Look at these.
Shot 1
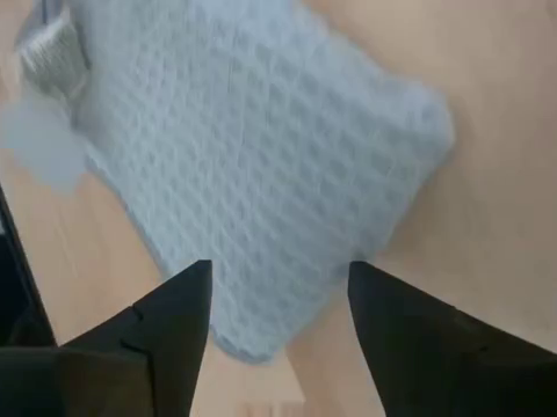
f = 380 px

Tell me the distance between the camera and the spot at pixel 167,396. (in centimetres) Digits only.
6.5
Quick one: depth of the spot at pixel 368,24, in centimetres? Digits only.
11.7
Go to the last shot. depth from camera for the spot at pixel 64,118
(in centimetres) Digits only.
20.6
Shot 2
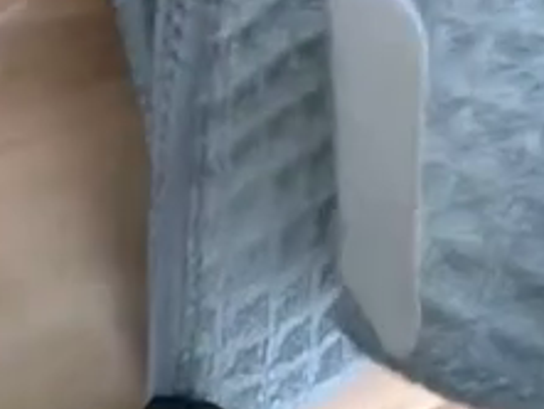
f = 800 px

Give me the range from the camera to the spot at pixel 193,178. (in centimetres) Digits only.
9.7
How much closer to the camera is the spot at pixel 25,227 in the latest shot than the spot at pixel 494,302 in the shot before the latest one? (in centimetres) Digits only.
3.0
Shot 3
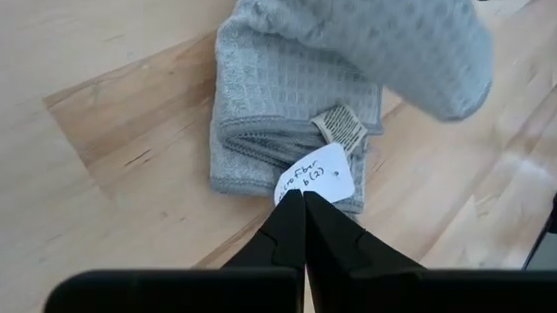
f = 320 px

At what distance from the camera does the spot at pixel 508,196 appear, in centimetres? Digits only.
39.9
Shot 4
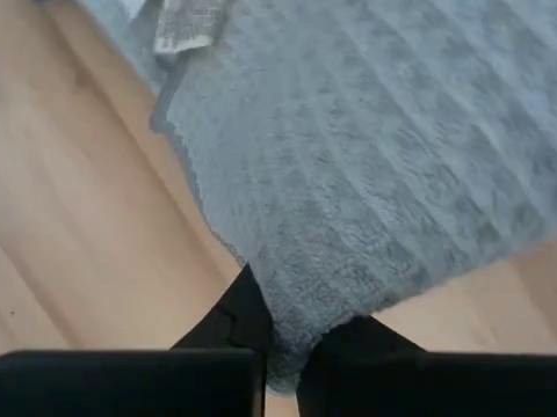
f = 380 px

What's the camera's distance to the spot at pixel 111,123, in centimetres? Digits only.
18.7
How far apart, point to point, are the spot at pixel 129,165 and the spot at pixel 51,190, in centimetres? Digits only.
6.1
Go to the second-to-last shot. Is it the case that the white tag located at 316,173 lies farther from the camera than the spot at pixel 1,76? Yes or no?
Yes
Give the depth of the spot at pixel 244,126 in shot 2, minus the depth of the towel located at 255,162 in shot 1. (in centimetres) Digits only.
-3.9
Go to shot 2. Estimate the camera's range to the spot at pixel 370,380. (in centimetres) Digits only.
13.4
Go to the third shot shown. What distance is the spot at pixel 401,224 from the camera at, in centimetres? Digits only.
25.9
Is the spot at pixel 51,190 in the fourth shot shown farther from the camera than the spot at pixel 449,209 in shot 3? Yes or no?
No
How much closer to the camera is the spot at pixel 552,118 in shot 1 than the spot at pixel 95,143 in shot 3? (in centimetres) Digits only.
2.4
